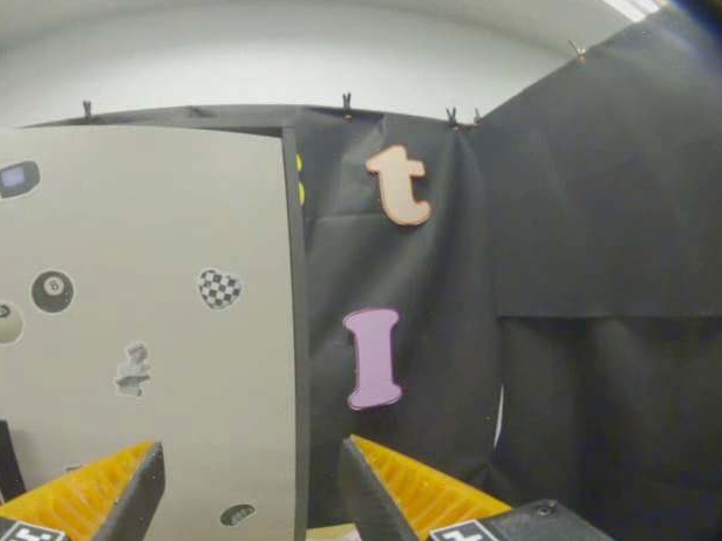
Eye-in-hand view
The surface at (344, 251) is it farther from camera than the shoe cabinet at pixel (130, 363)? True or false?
True

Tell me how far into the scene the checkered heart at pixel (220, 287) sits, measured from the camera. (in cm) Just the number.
38.9

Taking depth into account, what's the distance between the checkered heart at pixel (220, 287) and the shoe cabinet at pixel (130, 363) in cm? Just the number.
13.6

